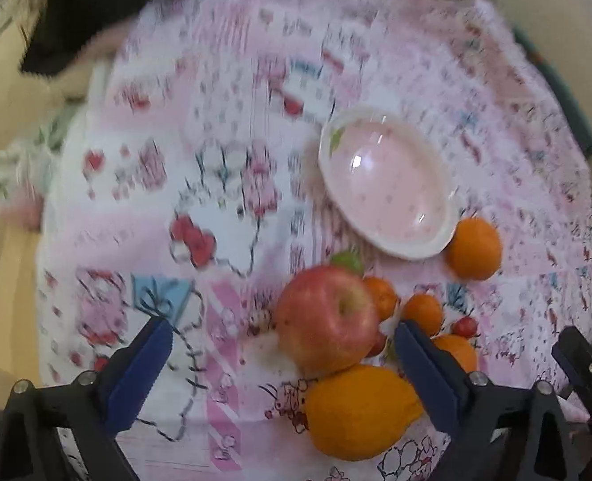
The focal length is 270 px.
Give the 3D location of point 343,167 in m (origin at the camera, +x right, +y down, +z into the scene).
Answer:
(0.054, -0.083, 0.303)

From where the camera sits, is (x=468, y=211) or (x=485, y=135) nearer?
(x=468, y=211)

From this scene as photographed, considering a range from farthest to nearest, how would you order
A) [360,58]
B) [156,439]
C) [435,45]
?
[435,45] → [360,58] → [156,439]

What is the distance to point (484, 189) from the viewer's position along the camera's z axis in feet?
1.226

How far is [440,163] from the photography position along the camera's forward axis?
335 millimetres

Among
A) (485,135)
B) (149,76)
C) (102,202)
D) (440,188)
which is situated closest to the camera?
(102,202)

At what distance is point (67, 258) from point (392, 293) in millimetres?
289

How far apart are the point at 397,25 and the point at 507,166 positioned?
1.393ft

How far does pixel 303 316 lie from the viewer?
0.603 ft

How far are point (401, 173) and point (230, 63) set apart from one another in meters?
0.266

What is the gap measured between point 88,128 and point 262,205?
0.220 metres

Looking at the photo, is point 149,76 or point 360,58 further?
point 360,58

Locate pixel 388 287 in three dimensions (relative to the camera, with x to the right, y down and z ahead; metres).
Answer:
(0.087, 0.044, 0.243)

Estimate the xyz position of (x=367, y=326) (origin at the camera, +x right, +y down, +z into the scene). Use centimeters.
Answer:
(5.4, 6.4, 19.3)

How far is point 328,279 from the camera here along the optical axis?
198 millimetres

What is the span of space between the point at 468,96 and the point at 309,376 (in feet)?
2.086

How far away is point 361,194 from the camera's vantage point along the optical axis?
0.995 feet

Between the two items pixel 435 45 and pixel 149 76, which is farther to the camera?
pixel 435 45

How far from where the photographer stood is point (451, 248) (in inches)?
11.93

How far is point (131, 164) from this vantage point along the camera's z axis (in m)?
0.225

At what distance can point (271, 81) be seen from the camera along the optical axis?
309 millimetres

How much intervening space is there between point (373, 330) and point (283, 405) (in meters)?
0.099

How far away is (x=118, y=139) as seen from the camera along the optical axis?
0.226m
